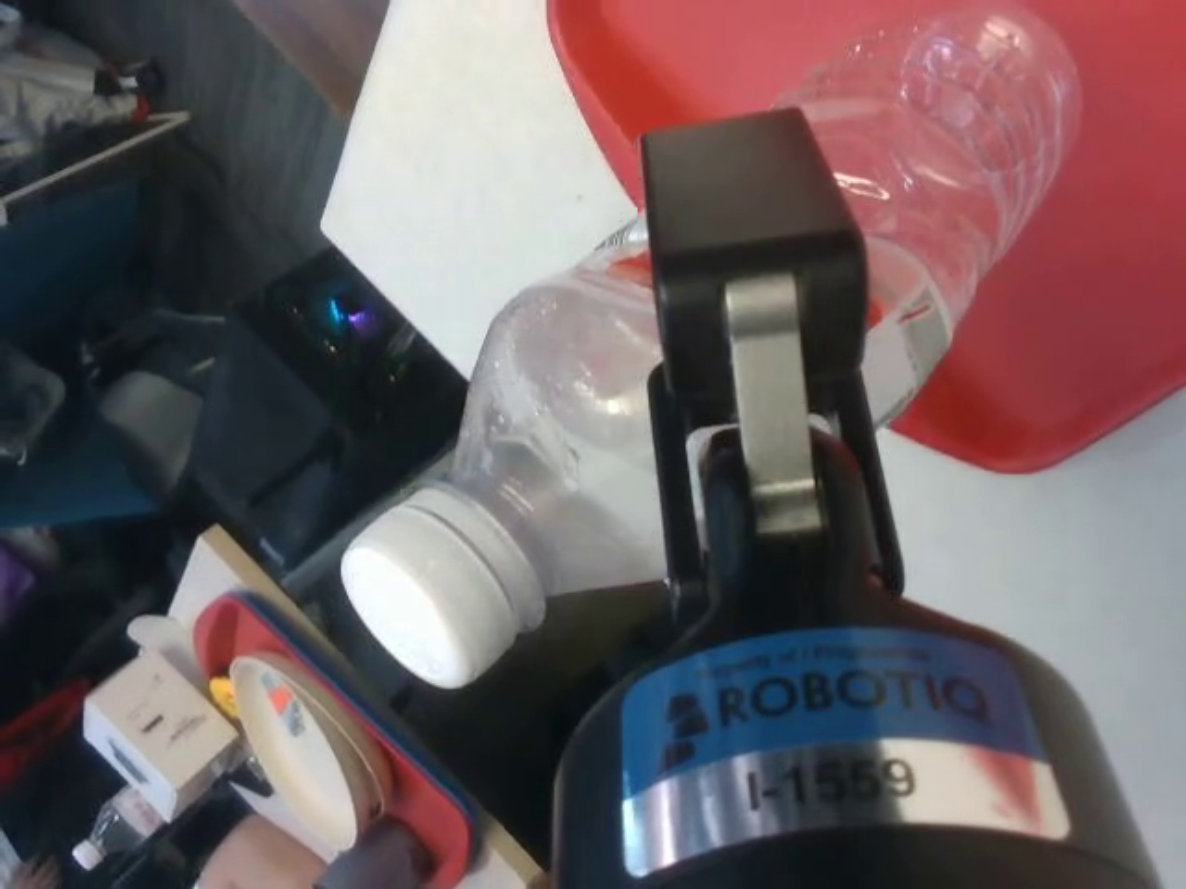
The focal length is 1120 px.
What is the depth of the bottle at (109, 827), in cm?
141.2
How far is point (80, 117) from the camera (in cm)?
210.2
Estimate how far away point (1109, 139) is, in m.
0.35
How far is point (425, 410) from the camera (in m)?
1.50
